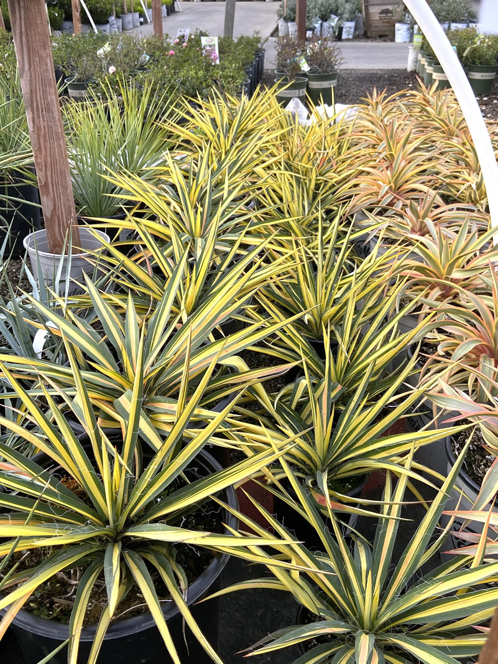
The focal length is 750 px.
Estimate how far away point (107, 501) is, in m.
0.94
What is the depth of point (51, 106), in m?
1.36
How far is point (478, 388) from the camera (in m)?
1.26
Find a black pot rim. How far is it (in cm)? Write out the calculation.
Pixel: (141, 618)
Endpoints: (53, 638), (237, 525)
Apparent size = sqrt((237 - 53)^2 + (638 - 525)^2) = 216 px
Real size ≈ 26.9 cm
Distance = focal length * real size / apparent size = 750 * 26.9 / 216 = 93.4 cm
